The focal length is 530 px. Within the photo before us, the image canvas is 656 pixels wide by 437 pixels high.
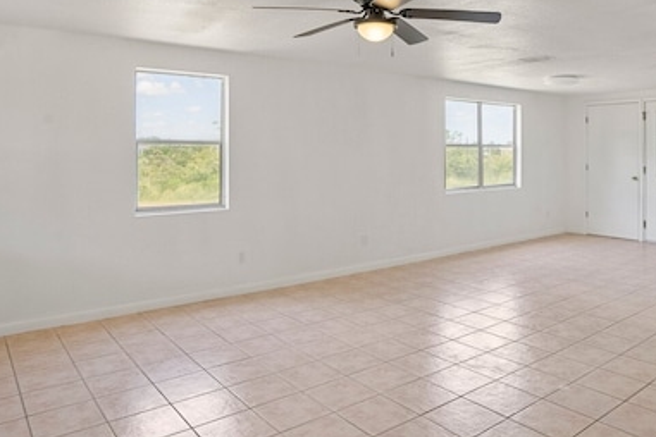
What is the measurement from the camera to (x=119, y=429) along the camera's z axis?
9.71 ft

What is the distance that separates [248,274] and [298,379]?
7.30 feet

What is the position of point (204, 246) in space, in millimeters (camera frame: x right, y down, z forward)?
(-1165, 250, 5244)

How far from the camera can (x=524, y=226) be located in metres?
8.12

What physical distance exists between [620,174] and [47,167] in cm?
770

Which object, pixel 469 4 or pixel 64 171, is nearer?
pixel 469 4

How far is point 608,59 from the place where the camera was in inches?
198

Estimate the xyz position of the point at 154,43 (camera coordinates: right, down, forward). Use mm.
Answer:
(-1549, -1588, 4772)

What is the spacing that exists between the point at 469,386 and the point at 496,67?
12.5 feet

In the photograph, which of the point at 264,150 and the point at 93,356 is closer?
the point at 93,356

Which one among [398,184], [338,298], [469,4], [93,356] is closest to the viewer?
[469,4]

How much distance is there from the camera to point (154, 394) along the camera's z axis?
3.33 m

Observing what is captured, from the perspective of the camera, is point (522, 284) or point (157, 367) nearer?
point (157, 367)

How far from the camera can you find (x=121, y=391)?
340 cm

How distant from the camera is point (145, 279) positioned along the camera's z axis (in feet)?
16.3

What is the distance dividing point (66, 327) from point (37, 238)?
0.76 metres

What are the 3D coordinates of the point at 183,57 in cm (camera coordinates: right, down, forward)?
(-133, -152, 493)

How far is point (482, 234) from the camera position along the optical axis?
7.57 m

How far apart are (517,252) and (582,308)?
2664 mm

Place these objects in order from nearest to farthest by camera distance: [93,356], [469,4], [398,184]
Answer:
[469,4], [93,356], [398,184]

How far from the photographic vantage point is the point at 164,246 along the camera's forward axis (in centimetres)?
503

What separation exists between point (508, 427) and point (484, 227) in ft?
16.7

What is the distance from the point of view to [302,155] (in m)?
5.74
